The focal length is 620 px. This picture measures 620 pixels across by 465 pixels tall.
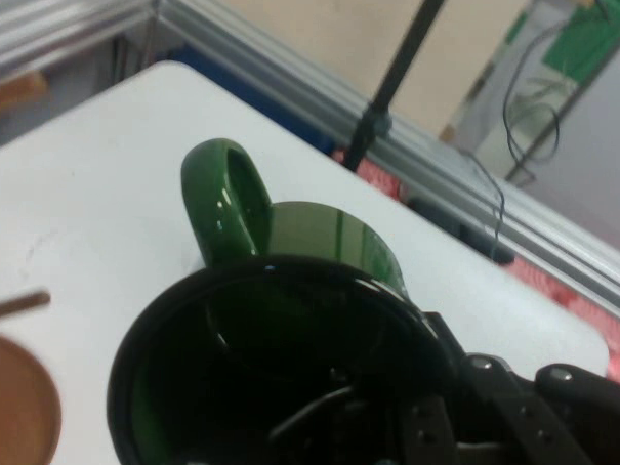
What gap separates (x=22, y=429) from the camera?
420mm

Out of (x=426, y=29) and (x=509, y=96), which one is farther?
(x=509, y=96)

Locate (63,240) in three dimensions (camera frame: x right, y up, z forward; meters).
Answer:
(-0.213, -0.007, 0.541)

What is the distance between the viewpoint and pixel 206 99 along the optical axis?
0.732 m

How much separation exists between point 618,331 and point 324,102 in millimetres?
613

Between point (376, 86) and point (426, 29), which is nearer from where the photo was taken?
point (426, 29)

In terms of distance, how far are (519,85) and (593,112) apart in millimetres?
130

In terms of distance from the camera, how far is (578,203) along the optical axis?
1050 millimetres

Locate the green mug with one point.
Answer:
[293,337]

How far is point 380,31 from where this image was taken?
2.978 ft

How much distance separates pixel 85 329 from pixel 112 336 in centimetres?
2.1

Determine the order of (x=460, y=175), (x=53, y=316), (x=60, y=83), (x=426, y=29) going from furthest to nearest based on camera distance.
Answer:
(x=60, y=83), (x=460, y=175), (x=426, y=29), (x=53, y=316)

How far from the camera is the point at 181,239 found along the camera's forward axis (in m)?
0.582

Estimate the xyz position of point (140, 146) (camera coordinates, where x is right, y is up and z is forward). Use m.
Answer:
(-0.175, 0.089, 0.646)

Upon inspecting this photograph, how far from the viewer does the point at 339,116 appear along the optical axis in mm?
925

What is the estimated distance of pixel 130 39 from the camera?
3.263 ft

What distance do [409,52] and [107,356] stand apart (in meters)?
0.454

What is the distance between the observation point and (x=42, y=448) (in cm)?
41.6
